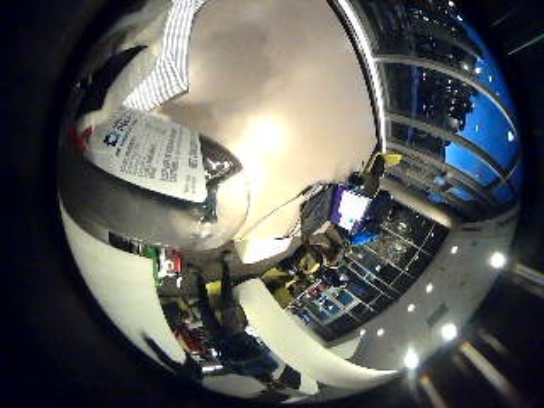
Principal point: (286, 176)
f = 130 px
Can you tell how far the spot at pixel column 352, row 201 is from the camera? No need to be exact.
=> 26 inches.
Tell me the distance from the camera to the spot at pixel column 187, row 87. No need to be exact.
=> Around 7 inches.
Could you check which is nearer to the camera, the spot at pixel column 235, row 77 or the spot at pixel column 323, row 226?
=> The spot at pixel column 235, row 77.
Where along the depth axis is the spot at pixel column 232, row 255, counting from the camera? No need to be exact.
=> Looks like 55 inches.
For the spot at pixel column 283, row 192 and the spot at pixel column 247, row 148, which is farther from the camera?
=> I'd go with the spot at pixel column 283, row 192.
